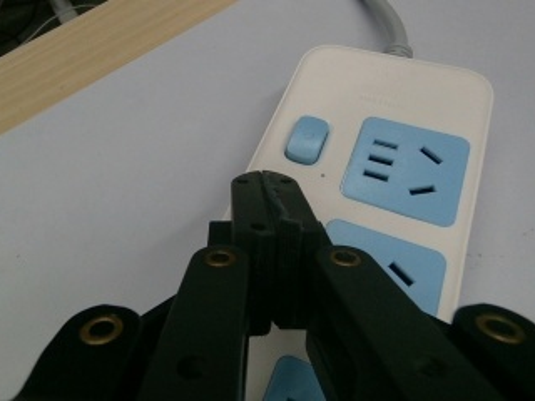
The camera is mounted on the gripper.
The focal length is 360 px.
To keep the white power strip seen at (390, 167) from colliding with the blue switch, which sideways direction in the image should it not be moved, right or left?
left
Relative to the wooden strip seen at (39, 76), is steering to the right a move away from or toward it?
away from
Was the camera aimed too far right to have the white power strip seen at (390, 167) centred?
no
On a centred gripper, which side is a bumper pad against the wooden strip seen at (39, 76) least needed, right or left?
right
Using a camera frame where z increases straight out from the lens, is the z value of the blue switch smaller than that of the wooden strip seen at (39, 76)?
yes
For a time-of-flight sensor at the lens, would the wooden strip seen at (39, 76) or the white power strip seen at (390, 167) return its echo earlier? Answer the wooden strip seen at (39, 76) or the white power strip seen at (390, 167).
the white power strip
